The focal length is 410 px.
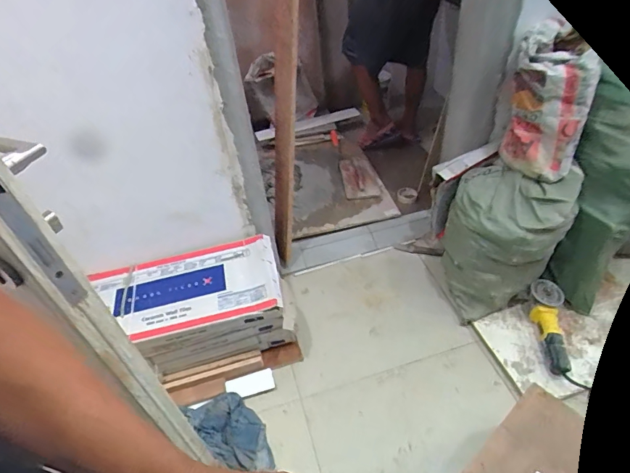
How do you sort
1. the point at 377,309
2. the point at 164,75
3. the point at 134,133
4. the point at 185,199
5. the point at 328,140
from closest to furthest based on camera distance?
the point at 164,75, the point at 134,133, the point at 185,199, the point at 377,309, the point at 328,140

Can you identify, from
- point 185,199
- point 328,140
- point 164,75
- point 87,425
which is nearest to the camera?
point 87,425

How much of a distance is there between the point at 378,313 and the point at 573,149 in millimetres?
782

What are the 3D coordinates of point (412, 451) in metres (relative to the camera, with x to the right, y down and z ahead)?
(0.272, 0.599, 1.147)

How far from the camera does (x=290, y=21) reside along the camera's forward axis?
1106mm

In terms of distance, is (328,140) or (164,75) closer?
(164,75)

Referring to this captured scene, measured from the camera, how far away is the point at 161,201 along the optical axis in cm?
132.1

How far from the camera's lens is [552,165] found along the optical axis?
1165 mm

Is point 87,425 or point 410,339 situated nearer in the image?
point 87,425

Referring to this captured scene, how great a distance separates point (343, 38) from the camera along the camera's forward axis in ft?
6.404

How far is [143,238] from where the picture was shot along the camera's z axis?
139.8 centimetres

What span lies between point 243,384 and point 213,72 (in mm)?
925

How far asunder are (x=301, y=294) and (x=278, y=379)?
34.6cm

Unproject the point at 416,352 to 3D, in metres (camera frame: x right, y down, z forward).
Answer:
(0.327, 0.375, 1.329)

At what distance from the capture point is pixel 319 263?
1.637 meters

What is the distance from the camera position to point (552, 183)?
121.5 cm

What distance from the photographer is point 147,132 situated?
1188 millimetres

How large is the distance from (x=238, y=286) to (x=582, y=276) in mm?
1157

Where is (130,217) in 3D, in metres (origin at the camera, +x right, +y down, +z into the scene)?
(-0.606, -0.063, 1.356)

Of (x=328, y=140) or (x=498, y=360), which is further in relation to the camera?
(x=328, y=140)

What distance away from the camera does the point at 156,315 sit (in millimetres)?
1224

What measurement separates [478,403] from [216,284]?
0.865 meters

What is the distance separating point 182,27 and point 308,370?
1.030m
